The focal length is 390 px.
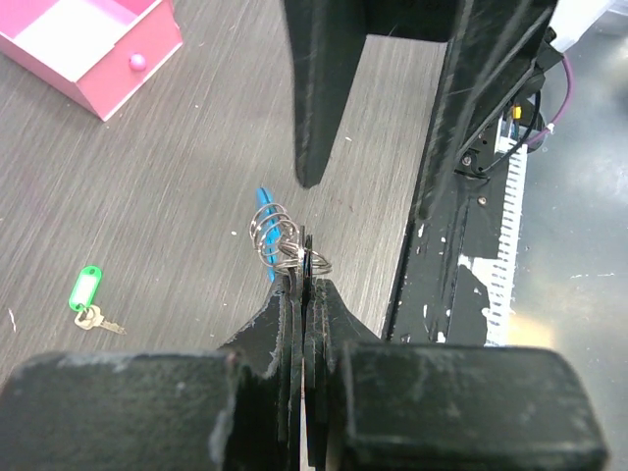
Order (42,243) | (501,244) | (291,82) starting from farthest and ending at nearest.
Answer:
(291,82) > (501,244) > (42,243)

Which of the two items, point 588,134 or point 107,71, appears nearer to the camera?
point 107,71

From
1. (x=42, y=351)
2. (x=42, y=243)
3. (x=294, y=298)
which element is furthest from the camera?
(x=42, y=243)

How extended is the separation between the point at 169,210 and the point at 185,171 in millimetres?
51

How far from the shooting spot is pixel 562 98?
53.1 cm

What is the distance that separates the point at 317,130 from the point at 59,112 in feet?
1.508

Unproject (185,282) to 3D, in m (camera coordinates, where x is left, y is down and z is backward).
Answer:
(0.139, 0.048, -0.415)

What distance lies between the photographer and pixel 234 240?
0.433m

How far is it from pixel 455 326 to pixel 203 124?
380 millimetres

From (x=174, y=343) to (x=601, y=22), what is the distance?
74.9 cm

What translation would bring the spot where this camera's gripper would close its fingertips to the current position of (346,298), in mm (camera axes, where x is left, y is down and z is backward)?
(-39, 50, -278)

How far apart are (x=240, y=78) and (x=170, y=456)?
0.522 meters

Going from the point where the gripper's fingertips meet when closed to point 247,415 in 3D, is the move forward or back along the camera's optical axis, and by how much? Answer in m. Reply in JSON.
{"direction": "back", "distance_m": 0.104}

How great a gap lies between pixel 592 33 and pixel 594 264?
0.362 metres

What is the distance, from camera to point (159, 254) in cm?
42.1

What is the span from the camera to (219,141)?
466 millimetres

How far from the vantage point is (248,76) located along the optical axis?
496mm

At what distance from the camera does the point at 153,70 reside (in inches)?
18.96

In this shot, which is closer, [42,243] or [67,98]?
[42,243]

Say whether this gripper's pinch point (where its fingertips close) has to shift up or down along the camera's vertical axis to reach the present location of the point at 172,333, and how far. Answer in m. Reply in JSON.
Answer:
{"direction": "down", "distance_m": 0.081}

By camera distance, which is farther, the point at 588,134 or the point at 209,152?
the point at 588,134

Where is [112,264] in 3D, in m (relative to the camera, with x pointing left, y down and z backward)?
(0.219, 0.029, -0.413)

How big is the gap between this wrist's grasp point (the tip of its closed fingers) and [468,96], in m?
0.085

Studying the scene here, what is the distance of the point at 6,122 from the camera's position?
0.446m

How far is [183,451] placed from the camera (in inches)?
1.16

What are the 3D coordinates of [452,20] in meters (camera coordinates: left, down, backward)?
(-0.052, -0.083, -0.145)

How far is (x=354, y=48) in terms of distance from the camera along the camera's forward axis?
5.92 inches
